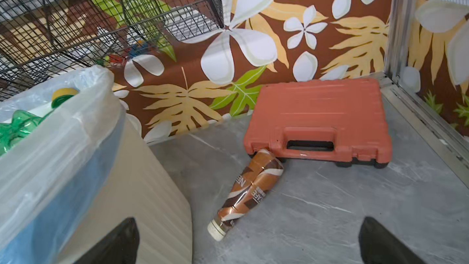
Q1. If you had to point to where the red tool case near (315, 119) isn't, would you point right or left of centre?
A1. left

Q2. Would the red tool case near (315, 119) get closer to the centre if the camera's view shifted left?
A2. no

